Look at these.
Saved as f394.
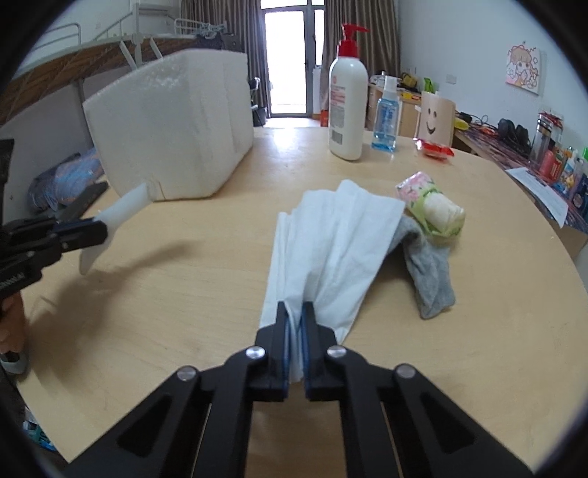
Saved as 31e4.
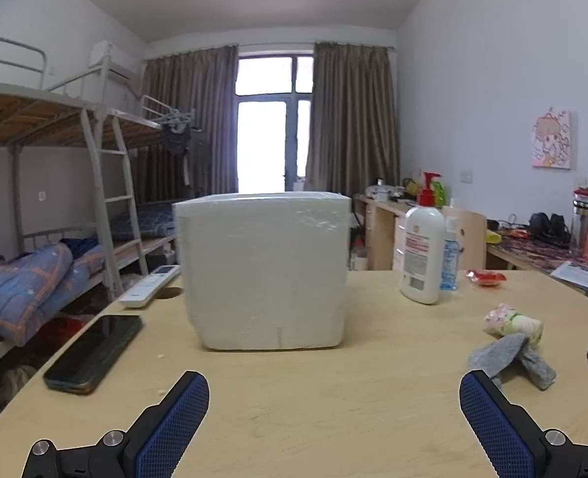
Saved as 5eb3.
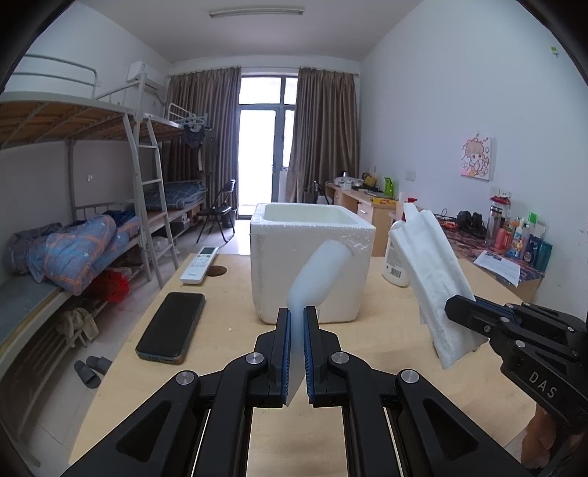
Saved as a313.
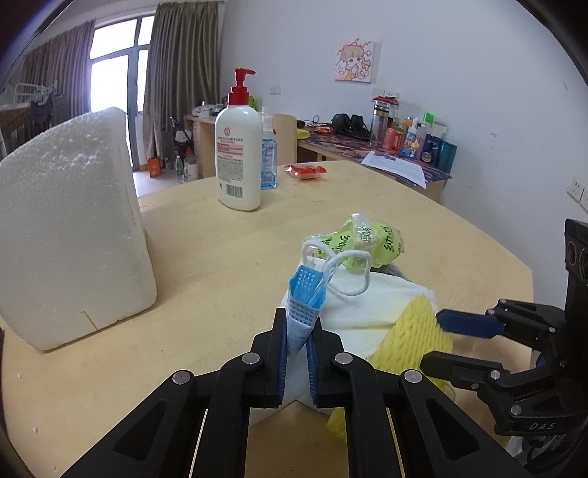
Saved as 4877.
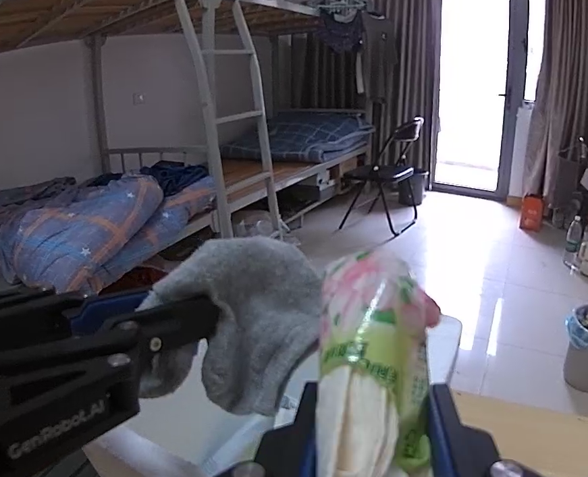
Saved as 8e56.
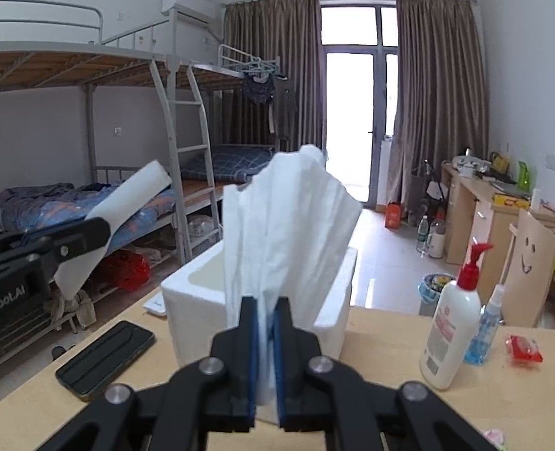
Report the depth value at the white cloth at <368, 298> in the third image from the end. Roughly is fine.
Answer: ~15 cm
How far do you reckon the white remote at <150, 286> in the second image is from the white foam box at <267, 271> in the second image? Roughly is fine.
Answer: ~29 cm
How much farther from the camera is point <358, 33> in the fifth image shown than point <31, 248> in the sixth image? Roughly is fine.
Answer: 244 cm
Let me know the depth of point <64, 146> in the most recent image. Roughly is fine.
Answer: ~195 cm
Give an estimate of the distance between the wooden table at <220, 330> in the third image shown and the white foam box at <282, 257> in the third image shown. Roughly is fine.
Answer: ~15 cm
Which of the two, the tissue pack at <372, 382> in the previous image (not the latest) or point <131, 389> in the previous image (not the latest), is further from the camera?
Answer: Point <131, 389> in the previous image (not the latest)
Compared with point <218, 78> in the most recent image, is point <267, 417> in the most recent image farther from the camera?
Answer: No
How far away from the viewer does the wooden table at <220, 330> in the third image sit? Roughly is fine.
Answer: ~32 cm
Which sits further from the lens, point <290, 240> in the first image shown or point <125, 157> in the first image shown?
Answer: Point <125, 157> in the first image shown
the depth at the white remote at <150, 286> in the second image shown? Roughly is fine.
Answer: ~48 cm
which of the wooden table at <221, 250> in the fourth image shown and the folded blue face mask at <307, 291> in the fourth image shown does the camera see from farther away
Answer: The wooden table
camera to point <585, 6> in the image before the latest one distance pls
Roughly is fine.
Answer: ~224 cm
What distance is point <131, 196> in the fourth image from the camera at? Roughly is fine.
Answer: ~14 cm
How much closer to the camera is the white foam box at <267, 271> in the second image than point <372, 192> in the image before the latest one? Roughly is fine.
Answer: 313 cm
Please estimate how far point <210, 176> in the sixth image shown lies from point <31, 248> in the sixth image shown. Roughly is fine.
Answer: ~201 cm
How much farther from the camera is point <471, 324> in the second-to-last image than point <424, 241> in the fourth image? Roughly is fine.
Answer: 143 cm
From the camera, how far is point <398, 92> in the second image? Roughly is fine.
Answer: ~344 cm
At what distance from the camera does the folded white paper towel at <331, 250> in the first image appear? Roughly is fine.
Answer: ~12 cm
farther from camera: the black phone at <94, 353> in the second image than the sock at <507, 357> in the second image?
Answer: Yes
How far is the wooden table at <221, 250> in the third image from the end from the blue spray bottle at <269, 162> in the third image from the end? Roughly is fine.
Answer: ~20 cm
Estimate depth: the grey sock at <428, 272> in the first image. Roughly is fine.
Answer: ~12 cm
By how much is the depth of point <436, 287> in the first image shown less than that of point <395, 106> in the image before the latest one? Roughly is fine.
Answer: 327 cm
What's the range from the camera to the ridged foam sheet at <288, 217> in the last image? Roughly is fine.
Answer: ~12 cm
